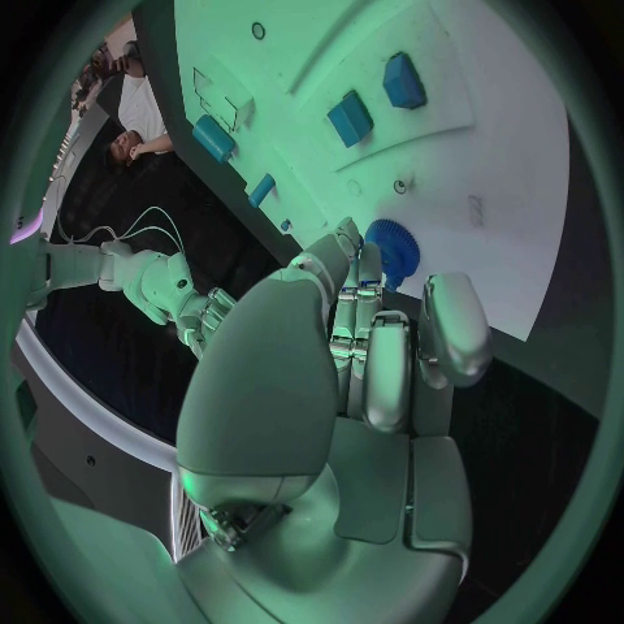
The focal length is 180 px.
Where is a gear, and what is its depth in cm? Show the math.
Pixel: (391, 251)
Endpoints: (381, 219), (406, 277)
Size in pixels = √((406 − 381)² + (277 − 219)²) = 63 px
True size ≈ 5.3 cm
Depth = focal length × true size ÷ size in pixels = 180 × 5.3 ÷ 63 = 15.1 cm
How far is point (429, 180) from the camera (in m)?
0.09
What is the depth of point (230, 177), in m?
0.32
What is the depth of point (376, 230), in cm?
15.3
